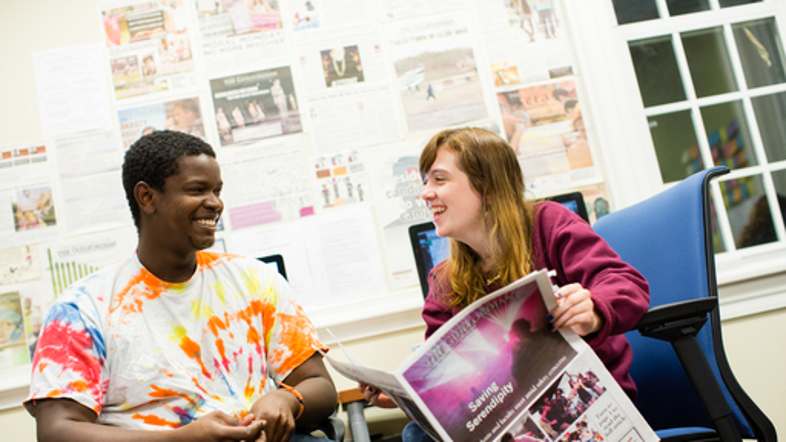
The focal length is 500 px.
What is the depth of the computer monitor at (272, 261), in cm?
174.7
